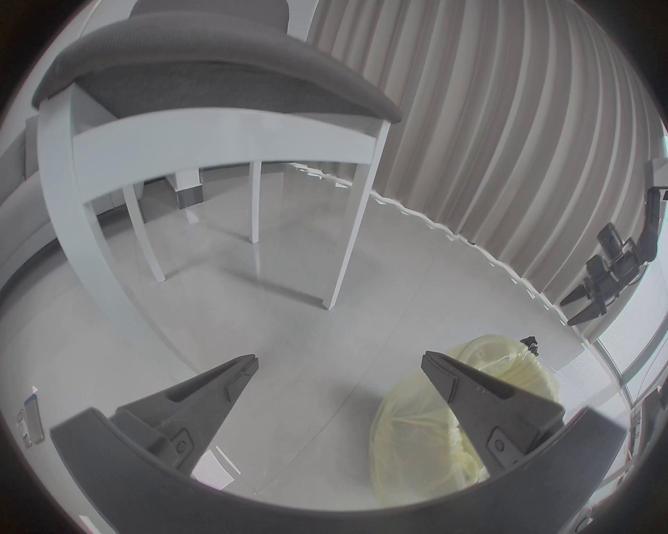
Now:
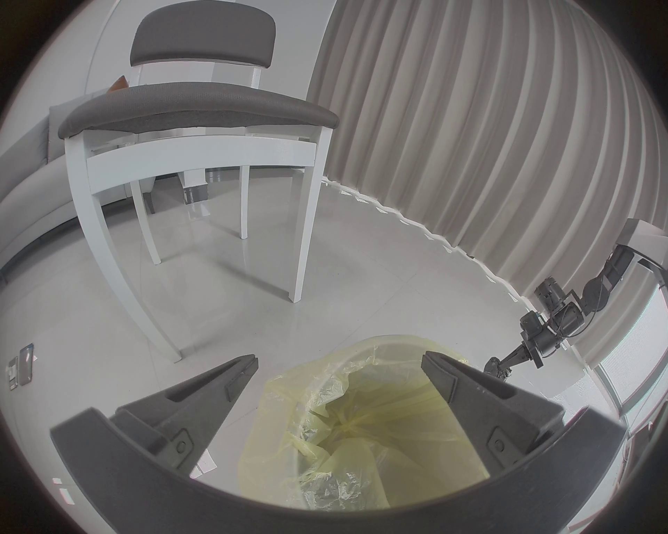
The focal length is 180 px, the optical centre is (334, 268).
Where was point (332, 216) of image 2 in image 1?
[338, 211]
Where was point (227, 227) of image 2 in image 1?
[234, 231]
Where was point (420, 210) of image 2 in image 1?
[421, 200]
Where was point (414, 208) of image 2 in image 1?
[415, 199]
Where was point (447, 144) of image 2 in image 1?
[446, 134]
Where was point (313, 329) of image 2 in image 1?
[356, 335]
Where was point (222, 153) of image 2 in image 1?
[294, 141]
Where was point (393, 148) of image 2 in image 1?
[390, 138]
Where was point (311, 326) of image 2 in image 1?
[353, 332]
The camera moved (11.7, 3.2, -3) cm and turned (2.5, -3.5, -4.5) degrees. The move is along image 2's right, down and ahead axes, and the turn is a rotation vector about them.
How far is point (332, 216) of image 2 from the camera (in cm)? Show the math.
Match in image 1: (338, 211)
Lens distortion: small
Corrected for the turn = (338, 211) rotated by (-2.5, 3.5, 4.5) degrees = (353, 220)
Parallax in x = 353 - 332 = 21 px
Pixels from centre = 353 - 334 = 19 px
Depth = (focal length * move right - pixels from centre * move ahead) / parallax = (180 * 11.7 - 19 * (-3)) / 21 = (2106 - (-57)) / 21 = 2163 / 21 = 103.0 cm
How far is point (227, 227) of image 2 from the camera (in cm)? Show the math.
Match in image 1: (234, 231)
Lens distortion: too large to triangulate
Estimated depth ~ 69.6 cm
